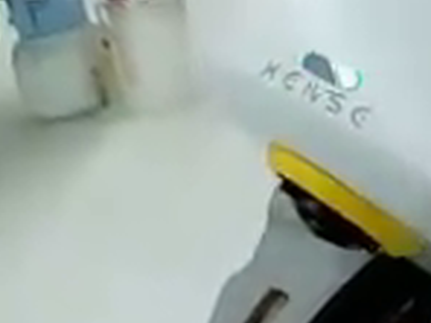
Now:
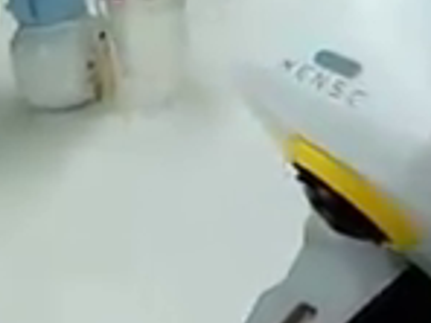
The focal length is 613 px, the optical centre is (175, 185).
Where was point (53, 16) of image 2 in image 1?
[54, 25]
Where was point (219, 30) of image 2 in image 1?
[215, 27]
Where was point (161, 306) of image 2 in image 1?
[191, 312]
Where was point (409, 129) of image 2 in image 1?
moved
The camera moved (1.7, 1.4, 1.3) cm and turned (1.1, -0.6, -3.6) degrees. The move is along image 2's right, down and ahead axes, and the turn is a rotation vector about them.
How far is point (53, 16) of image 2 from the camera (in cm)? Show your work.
In image 1: (54, 25)
Lens distortion: too large to triangulate
Estimated depth: about 61.9 cm
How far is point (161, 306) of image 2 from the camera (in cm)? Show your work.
In image 1: (191, 312)
Lens distortion: small
Without the rotation = (191, 312) rotated by (-1.1, 0.6, 3.6) degrees = (189, 325)
Shift in x = 189 - 161 = 28 px
Pixels from centre = 189 - 175 = 14 px
Depth = (focal length * move right - pixels from centre * move ahead) / shift = (613 * 1.7 - 14 * 1.3) / 28 = (1042.1 - 18.2) / 28 = 1023.9 / 28 = 36.6 cm
